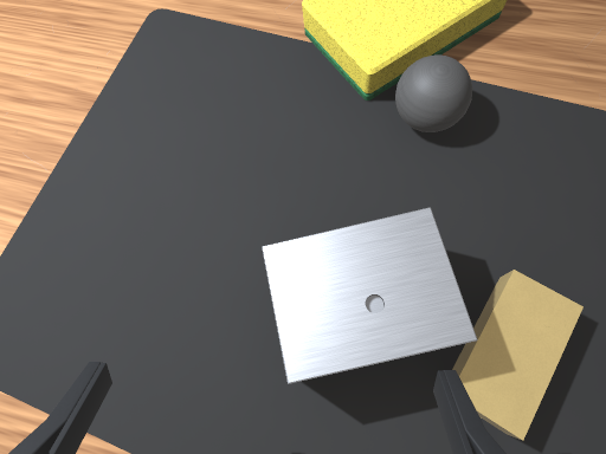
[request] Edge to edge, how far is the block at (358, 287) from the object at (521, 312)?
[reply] 0.8 centimeters
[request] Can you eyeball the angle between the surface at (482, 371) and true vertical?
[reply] 90°
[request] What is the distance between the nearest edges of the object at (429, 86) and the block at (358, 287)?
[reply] 6.3 centimeters
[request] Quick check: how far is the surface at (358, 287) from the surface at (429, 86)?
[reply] 11.9 centimeters
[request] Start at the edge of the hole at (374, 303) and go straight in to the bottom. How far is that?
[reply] 0.3 centimeters
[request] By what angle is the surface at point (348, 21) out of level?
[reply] 0°
